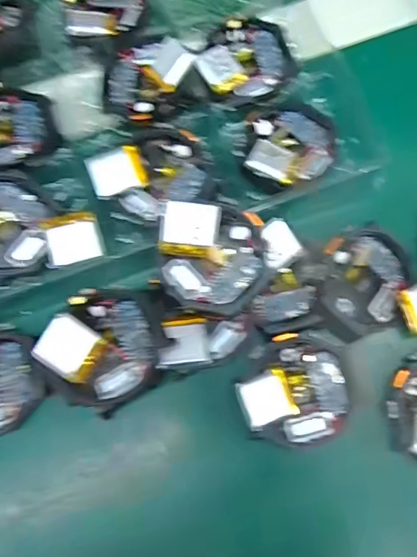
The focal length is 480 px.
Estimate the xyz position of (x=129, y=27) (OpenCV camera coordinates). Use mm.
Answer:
(-44, -139, 258)

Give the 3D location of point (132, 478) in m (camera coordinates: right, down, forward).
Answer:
(-0.041, 0.109, 0.270)

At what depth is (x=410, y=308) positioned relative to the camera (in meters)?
0.221

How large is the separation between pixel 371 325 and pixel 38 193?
172 millimetres

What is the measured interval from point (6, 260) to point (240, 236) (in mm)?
109

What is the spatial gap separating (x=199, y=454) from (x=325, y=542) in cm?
9.5

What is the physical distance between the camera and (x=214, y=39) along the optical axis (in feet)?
0.820

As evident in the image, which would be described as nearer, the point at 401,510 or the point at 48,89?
the point at 48,89

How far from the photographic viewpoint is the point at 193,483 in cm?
29.1

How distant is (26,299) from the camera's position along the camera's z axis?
0.765ft

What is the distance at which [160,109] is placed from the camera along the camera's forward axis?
238 millimetres

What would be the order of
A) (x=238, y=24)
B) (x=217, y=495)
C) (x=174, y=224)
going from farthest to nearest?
(x=217, y=495) > (x=238, y=24) > (x=174, y=224)

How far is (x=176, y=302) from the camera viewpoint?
21.0 centimetres

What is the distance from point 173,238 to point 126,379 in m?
0.062

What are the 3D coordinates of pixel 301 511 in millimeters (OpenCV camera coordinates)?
(59, 146, 307)

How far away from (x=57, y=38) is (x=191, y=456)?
0.252 meters

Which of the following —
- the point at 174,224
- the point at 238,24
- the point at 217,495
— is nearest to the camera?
the point at 174,224

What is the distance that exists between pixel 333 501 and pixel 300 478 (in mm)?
24

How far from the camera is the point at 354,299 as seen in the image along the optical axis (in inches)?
8.90

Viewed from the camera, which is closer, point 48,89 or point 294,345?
point 294,345

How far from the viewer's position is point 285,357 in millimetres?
221

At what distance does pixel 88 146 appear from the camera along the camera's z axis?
252 mm

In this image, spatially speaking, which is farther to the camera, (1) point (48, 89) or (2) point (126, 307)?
(1) point (48, 89)
